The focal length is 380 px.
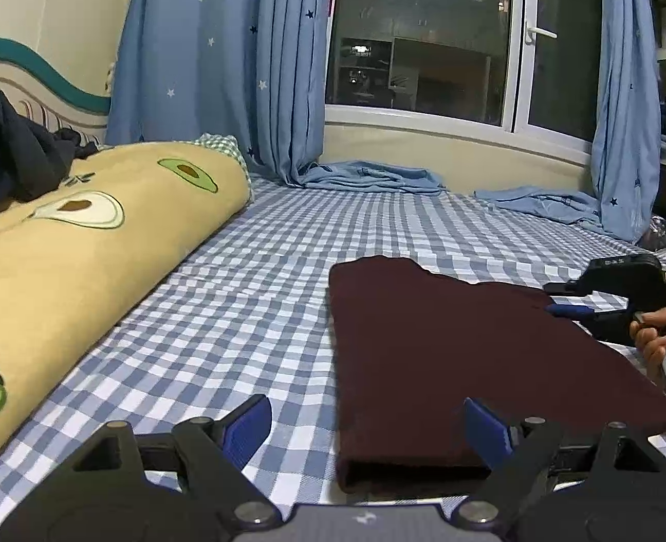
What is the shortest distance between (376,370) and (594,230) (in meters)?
1.22

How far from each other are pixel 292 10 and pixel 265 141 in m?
0.51

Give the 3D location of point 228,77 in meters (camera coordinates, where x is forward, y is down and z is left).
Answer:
(1.289, -0.738, 0.408)

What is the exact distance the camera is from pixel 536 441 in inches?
3.05

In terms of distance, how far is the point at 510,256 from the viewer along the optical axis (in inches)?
29.49

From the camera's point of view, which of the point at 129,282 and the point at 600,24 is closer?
the point at 129,282

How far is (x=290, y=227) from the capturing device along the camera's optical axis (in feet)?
2.75

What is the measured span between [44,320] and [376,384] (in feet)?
1.02

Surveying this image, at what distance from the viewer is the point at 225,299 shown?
49.4 cm

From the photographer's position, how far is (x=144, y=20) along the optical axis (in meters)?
1.21

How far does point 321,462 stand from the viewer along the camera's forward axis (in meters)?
0.24

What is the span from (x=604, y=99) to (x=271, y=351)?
1573 millimetres

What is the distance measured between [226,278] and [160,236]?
120mm

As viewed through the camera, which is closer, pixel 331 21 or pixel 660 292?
pixel 660 292

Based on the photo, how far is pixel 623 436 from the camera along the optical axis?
0.230ft

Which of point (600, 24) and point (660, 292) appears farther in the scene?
point (600, 24)

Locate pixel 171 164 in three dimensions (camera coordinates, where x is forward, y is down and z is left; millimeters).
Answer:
(668, -208, 312)

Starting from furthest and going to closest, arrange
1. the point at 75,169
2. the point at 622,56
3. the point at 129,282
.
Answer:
the point at 622,56
the point at 75,169
the point at 129,282

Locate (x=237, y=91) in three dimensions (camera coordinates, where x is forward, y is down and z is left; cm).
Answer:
(130.4, -67.9, 37.0)

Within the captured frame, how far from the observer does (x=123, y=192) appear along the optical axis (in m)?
0.49

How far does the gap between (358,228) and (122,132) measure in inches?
47.19

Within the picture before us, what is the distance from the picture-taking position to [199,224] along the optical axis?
0.64 metres

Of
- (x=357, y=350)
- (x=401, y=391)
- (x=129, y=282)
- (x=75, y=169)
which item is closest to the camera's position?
(x=401, y=391)
